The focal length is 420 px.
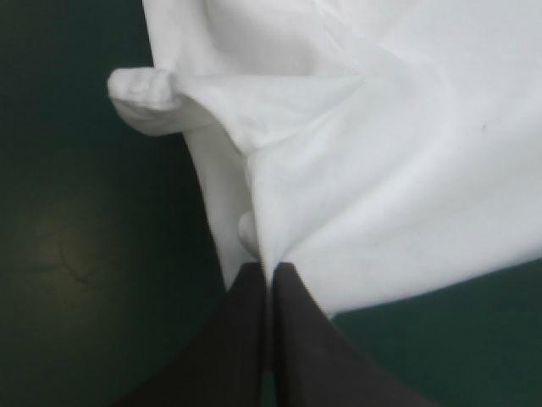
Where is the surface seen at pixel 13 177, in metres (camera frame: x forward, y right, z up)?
(0.208, -0.124, 0.002)

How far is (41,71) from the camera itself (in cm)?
20.8

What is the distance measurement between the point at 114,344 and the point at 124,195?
0.075 metres

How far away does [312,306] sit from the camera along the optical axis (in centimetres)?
9.1

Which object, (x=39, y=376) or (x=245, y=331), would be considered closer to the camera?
(x=245, y=331)

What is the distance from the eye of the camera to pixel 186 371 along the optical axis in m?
0.067

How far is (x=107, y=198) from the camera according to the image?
0.693 feet

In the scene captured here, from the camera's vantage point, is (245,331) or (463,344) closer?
(245,331)

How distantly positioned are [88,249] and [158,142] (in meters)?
0.064

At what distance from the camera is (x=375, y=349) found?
8.70 inches

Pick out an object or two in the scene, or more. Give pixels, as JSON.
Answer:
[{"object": "T-shirt", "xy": [381, 170]}]

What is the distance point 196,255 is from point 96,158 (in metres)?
0.070

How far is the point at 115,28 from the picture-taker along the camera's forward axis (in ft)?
0.690

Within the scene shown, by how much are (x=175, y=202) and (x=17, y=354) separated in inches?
4.19

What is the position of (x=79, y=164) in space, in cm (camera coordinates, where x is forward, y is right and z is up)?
(21.0, -9.4, 0.9)

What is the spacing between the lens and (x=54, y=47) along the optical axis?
208 mm

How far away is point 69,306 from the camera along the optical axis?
0.690 feet
